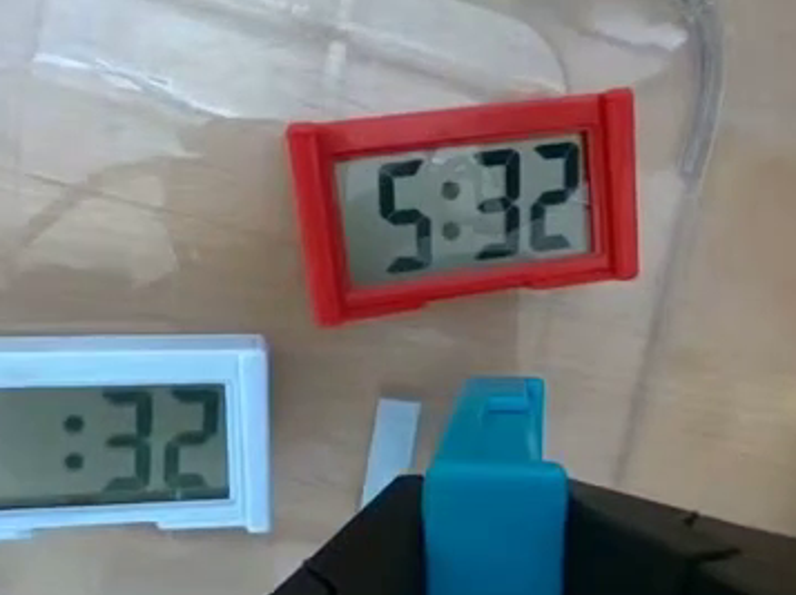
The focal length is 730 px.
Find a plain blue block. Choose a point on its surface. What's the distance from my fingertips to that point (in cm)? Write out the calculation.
Where the fingertips would meet: at (487, 510), depth ~ 10.9 cm
Plain blue block: at (491, 556), depth ~ 8.2 cm
Ahead = object depth - fingertip depth = 8.2 - 10.9 = -2.7 cm
Right of the fingertips ~ -0.2 cm
Down from the fingertips ~ 0.1 cm
Total distance = sqrt(ahead**2 + right**2 + down**2) = sqrt((-2.7)**2 + (-0.2)**2 + 0.1**2) = 2.7 cm
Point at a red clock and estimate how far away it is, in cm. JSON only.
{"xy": [462, 203], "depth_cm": 13.1}
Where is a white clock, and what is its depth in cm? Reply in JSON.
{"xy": [79, 442], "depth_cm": 12.6}
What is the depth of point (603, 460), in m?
0.167
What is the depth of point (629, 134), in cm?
13.3
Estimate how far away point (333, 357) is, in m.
0.148
